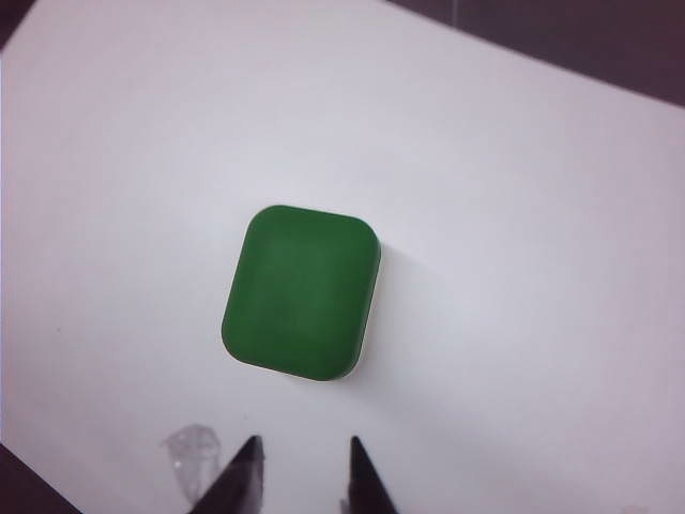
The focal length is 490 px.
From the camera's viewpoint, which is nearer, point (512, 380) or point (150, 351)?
point (512, 380)

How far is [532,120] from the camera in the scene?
1.158ft

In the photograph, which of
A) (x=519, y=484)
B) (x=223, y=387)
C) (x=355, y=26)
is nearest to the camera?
(x=519, y=484)

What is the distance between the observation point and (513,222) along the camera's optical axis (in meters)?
0.339

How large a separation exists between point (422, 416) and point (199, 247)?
0.207 m

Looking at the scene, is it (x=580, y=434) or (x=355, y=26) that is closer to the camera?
(x=580, y=434)

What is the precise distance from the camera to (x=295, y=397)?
338 mm

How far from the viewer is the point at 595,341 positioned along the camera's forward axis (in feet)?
1.026

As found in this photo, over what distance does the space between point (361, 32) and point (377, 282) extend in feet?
0.676

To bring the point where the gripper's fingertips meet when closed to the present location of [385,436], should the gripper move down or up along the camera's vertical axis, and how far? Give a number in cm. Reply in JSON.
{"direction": "down", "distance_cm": 8.2}

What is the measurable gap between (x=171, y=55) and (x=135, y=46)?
0.039 metres

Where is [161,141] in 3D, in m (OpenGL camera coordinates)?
(-0.157, 0.095, -0.410)

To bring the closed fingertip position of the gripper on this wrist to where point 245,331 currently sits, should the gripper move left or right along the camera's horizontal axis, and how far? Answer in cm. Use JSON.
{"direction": "left", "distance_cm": 5.4}

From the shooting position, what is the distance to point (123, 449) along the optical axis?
351 millimetres

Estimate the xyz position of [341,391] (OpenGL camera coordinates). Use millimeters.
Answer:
(-5, -93, -333)

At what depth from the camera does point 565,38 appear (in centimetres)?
37.1

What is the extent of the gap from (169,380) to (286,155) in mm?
191

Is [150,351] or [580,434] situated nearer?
[580,434]

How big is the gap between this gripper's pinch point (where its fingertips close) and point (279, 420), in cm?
25.5

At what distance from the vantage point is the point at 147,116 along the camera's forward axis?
41.8cm

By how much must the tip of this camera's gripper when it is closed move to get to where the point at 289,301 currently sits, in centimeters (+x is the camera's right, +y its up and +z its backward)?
(-2.7, 0.9, -20.1)

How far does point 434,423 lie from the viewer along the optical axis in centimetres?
31.8

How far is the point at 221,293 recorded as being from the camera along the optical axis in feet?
1.202

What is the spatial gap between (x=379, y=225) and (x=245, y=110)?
0.151 metres

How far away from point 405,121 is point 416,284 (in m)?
0.126

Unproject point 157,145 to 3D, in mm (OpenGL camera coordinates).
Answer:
(-160, 92, -409)

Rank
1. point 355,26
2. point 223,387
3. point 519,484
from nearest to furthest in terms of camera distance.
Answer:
point 519,484, point 223,387, point 355,26
